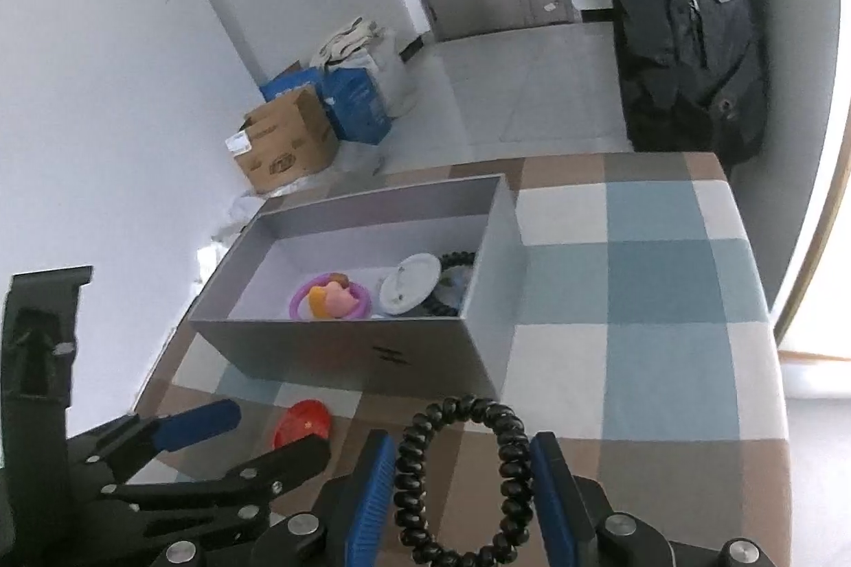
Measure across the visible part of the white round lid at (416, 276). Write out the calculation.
Physical span ≈ 4.2 cm
Edges: (383, 310), (436, 257)
Span in the image = √((436 − 383)² + (310 − 257)²) = 75 px
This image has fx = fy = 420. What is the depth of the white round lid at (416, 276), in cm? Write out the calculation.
Distance from the camera = focal length × physical span / span in the image = 420 × 4.2 / 75 = 23.5 cm
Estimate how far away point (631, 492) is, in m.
0.15
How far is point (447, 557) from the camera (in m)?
0.11
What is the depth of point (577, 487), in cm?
9.0
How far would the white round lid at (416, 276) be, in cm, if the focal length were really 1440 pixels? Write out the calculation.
Distance from the camera = focal length × physical span / span in the image = 1440 × 4.2 / 75 = 80.6 cm
